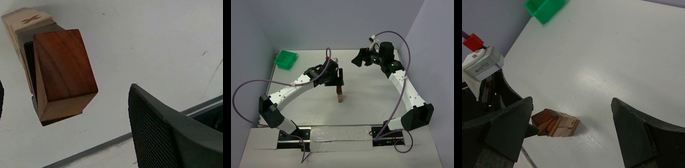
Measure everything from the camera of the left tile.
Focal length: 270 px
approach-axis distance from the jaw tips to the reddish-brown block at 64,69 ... 1.0 cm
